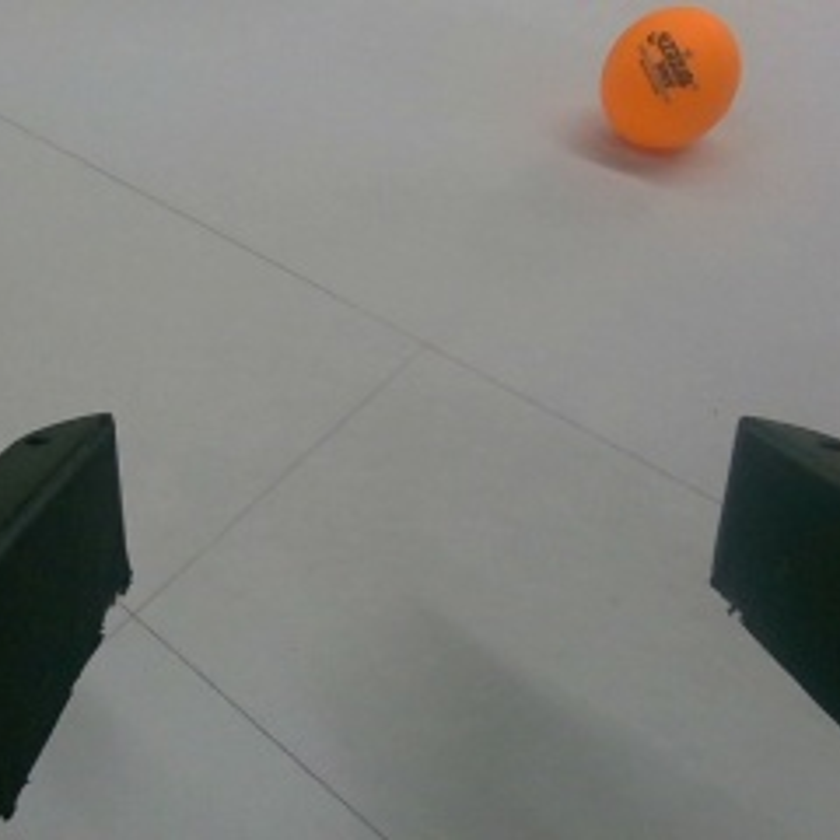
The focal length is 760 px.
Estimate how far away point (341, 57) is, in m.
0.288
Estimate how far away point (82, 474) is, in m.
0.084
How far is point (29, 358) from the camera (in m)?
0.182
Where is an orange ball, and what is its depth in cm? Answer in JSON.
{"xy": [673, 71], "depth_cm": 21.8}
